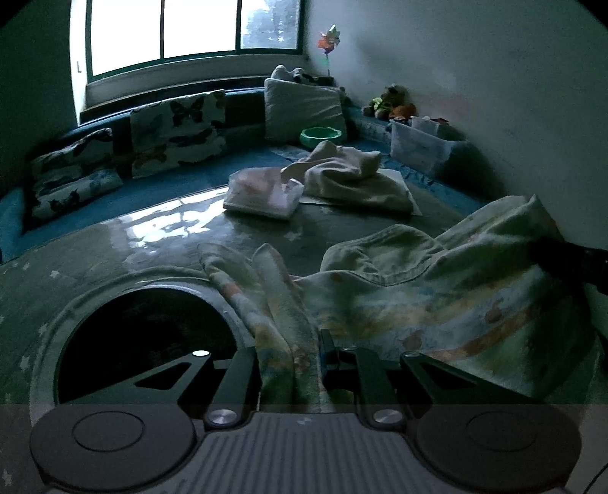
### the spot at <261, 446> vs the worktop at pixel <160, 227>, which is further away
worktop at pixel <160, 227>

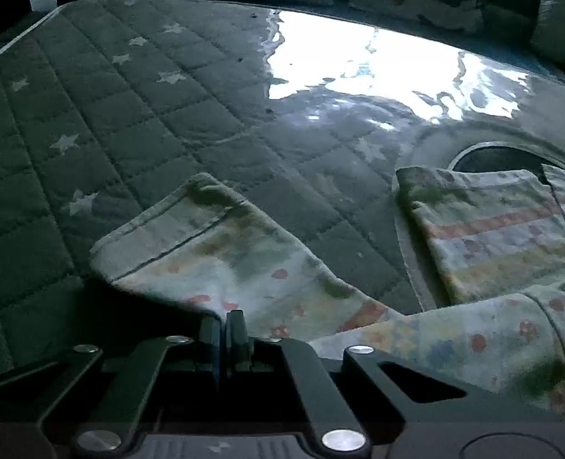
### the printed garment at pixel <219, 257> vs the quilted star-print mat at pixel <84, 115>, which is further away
quilted star-print mat

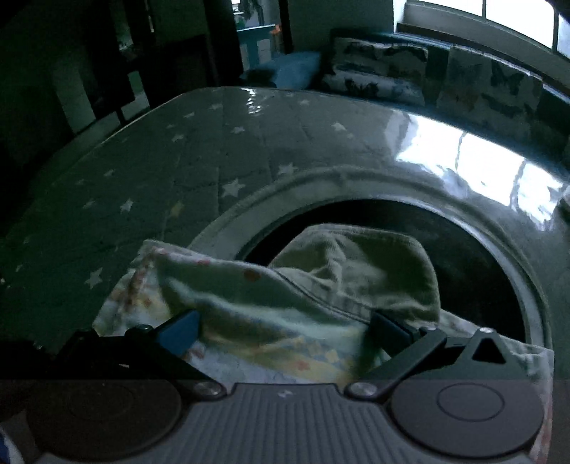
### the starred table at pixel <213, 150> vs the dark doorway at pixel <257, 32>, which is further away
dark doorway

